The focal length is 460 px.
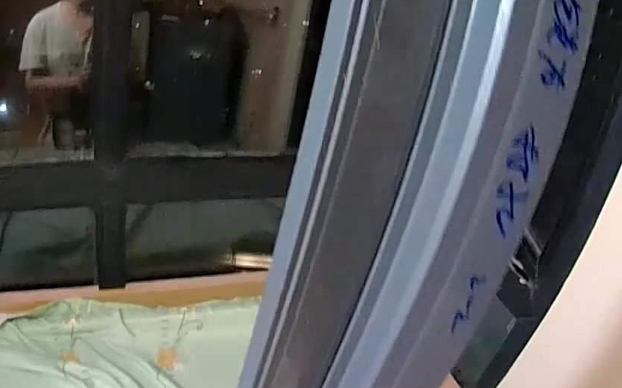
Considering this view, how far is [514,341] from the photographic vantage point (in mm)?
881

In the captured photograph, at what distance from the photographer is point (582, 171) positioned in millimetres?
749

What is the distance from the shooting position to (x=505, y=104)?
0.389 feet

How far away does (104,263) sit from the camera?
3.286 feet

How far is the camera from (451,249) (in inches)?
5.32

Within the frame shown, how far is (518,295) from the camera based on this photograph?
0.888 m
